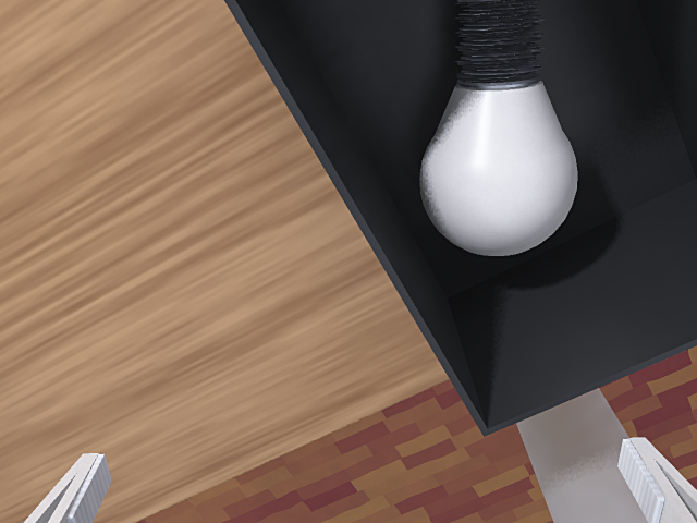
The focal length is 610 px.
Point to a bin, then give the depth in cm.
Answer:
(650, 199), 22.7 cm

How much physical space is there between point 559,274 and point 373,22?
0.109 m

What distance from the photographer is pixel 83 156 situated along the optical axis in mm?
224

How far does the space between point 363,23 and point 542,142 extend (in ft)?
0.239

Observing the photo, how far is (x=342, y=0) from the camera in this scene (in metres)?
0.199

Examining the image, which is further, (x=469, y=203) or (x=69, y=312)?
(x=69, y=312)

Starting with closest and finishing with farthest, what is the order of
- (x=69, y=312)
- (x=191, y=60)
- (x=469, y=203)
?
(x=469, y=203) → (x=191, y=60) → (x=69, y=312)

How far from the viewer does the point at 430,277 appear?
0.224m

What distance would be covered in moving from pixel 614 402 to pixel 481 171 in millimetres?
1270

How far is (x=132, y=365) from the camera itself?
0.857ft

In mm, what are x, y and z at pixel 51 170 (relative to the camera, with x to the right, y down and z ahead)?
(-110, -34, 226)

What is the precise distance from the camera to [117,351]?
0.848 ft

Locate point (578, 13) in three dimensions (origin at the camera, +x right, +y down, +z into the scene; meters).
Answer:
(0.076, -0.082, 0.200)

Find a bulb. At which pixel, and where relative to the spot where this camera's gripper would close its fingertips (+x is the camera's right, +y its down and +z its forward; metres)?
(499, 140), offset (0.040, -0.076, 0.047)

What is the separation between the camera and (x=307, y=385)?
0.265 m

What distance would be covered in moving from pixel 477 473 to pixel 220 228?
1.277 m

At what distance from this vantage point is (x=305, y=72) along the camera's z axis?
17.3 cm

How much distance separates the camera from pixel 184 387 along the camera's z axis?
0.266m

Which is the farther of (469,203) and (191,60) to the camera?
(191,60)
